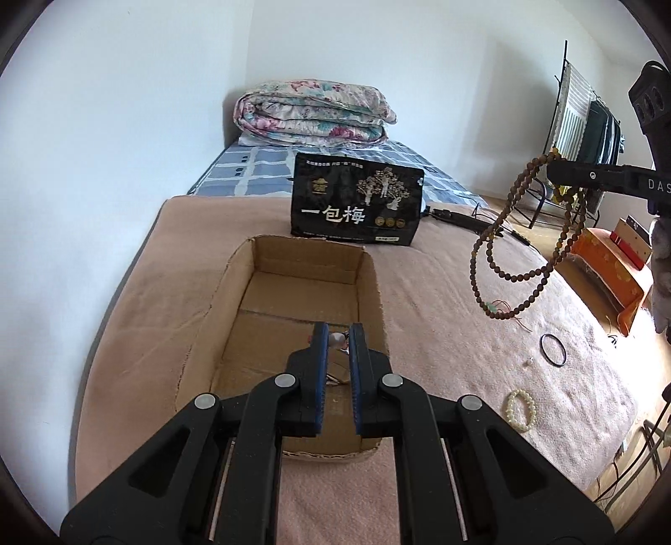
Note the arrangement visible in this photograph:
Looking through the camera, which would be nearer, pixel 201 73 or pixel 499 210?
pixel 201 73

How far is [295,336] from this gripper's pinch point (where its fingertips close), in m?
0.179

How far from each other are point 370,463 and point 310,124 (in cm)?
118.4

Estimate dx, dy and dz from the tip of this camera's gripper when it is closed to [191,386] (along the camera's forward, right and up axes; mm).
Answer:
(53, -127, -72)

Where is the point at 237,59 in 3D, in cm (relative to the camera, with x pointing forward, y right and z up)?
(90.6, -48.7, 100.9)

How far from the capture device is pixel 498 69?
128.1cm

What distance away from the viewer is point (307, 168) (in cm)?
41.5

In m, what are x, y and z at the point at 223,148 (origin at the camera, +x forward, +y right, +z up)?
(0.979, -0.496, 0.509)

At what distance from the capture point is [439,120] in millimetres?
1560

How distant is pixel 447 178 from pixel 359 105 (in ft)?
1.668

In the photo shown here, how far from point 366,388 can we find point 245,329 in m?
0.246

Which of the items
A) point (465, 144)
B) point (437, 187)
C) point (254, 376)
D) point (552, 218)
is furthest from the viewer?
point (552, 218)

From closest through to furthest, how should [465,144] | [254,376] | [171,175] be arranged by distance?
1. [254,376]
2. [171,175]
3. [465,144]

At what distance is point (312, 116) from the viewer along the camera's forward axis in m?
1.017

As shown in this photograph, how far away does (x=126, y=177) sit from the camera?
0.315 m

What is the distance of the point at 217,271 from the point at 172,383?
7.44 inches

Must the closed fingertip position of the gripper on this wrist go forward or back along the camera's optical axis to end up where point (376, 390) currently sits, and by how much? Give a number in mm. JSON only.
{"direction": "back", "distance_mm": 53}

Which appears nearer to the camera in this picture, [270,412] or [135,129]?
[270,412]

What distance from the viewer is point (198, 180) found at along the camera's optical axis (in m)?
0.707

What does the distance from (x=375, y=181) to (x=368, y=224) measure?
3.05 inches

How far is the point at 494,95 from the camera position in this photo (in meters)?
1.429

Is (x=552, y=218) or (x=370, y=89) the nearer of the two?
(x=370, y=89)

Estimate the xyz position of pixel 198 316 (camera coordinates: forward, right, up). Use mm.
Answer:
(295, -177, -67)

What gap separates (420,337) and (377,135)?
1.089 metres

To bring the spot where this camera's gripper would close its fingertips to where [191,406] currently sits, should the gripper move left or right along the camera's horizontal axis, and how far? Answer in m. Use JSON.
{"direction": "left", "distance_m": 0.045}

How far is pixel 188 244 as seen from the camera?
407mm

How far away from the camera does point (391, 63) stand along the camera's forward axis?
1.264m
